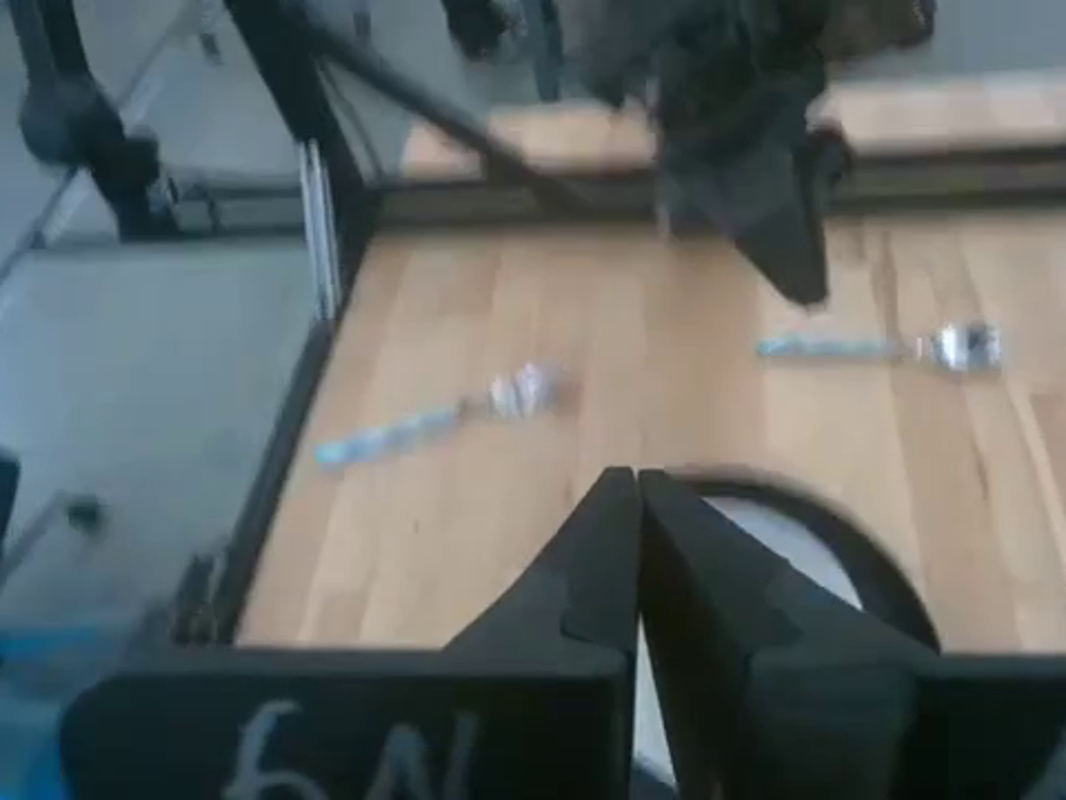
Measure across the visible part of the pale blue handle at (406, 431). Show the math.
Physical size ≈ 12.1 cm
Edges: (319, 461), (460, 414)
Size in pixels = sqrt((460 - 319)^2 + (461 - 414)^2) = 149 px
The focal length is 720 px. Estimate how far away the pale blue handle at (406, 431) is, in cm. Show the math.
Depth = focal length * physical size / size in pixels = 720 * 12.1 / 149 = 58.5 cm
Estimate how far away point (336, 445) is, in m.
0.59
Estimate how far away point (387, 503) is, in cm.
55.5
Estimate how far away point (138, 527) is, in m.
1.54
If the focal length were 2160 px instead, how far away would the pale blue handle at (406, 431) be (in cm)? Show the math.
Depth = focal length * physical size / size in pixels = 2160 * 12.1 / 149 = 175.4 cm
